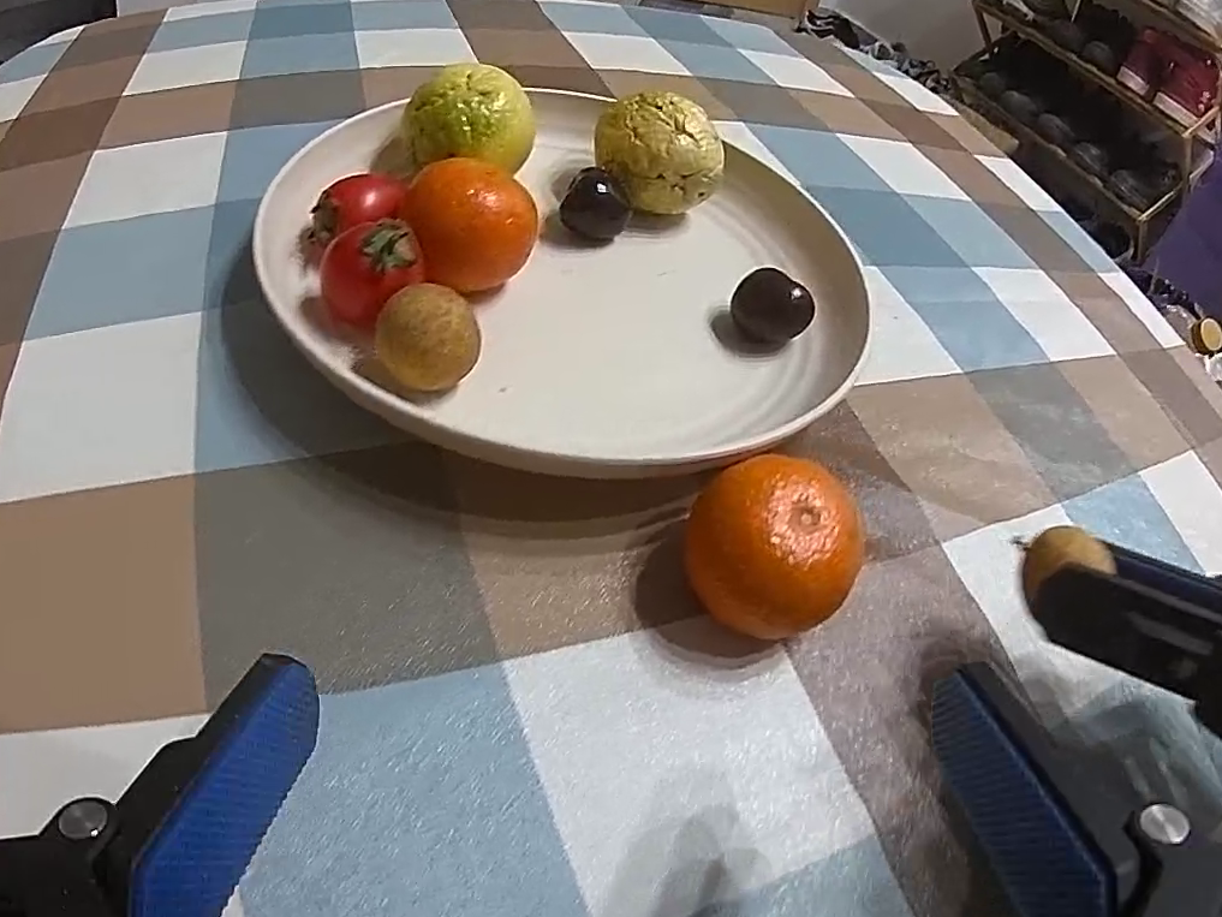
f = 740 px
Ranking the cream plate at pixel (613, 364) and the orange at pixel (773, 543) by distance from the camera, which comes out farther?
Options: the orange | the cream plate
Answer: the cream plate
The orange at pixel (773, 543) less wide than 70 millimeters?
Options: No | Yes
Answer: Yes
